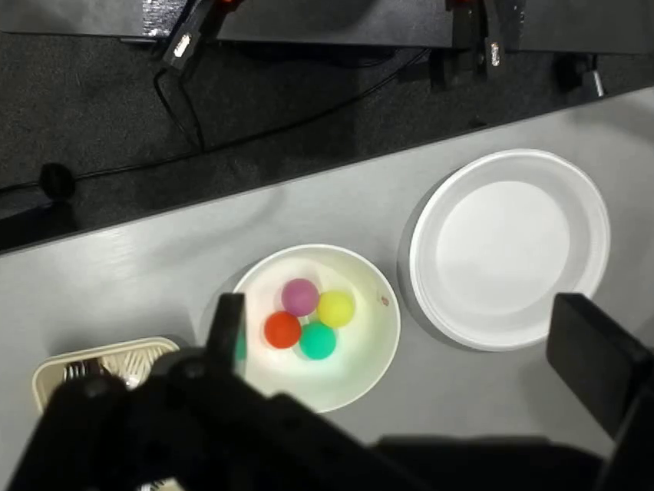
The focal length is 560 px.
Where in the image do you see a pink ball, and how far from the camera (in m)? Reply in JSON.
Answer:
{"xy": [299, 297], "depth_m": 0.586}

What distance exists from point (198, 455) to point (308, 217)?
0.496 m

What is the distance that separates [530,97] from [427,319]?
3.244 feet

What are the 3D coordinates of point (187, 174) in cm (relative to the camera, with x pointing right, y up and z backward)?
(-34.1, 17.4, -135.0)

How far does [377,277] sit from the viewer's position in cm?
57.7

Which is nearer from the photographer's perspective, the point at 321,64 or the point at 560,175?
the point at 560,175

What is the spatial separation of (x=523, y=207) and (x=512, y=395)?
0.230m

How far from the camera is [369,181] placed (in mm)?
607

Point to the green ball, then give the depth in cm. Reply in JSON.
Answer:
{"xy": [317, 340], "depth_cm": 60.5}

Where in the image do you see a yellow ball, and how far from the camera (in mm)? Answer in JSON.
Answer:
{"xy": [335, 308], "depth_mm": 582}

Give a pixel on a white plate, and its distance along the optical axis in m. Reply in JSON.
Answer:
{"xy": [511, 249], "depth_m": 0.647}

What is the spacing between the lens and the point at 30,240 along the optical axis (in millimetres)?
1116

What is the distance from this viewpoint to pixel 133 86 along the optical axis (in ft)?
4.203

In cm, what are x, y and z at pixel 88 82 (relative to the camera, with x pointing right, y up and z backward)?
(-55.1, 37.7, -126.2)

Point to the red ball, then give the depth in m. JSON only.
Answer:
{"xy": [282, 329], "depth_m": 0.600}

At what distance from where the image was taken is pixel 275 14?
523 mm

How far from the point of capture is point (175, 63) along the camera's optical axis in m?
0.474

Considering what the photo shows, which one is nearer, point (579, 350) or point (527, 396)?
point (579, 350)

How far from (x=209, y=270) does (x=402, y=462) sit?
1.734 ft

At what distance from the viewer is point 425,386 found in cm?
67.6

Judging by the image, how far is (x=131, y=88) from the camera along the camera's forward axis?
4.207ft

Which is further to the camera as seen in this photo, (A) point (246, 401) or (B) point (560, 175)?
(B) point (560, 175)
